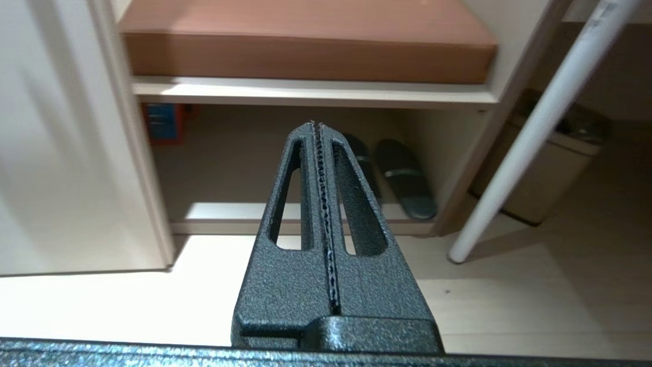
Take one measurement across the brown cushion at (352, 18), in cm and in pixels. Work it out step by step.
Real size ~ 67.7 cm
Opposite edges: (125, 13), (480, 22)
Size in the image = sqrt((480 - 125)**2 + (22 - 13)**2) = 355 px
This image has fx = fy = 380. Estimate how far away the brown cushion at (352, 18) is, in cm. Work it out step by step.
Depth = focal length * real size / size in the image = 380 * 67.7 / 355 = 72.5 cm
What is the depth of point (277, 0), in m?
0.764
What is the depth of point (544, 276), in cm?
93.0
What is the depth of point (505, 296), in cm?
88.6
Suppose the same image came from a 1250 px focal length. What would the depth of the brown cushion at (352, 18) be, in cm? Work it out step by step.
Depth = focal length * real size / size in the image = 1250 * 67.7 / 355 = 238.4 cm
